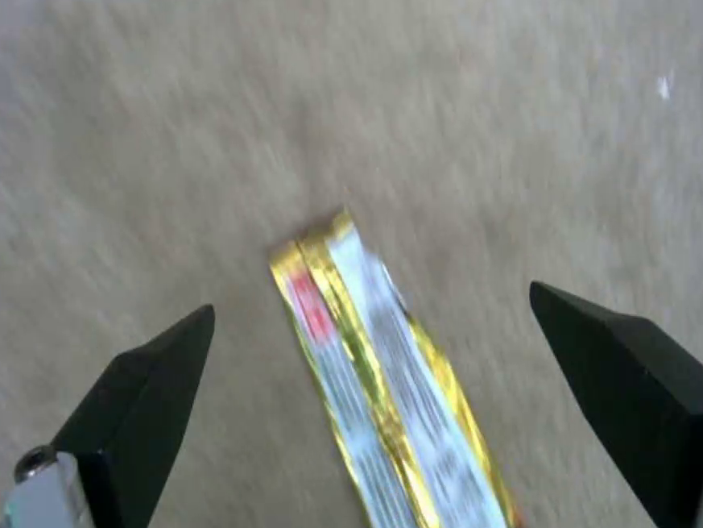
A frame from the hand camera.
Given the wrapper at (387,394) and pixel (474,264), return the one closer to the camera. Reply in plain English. Between the wrapper at (387,394) and pixel (474,264), the lens is nearest to the wrapper at (387,394).
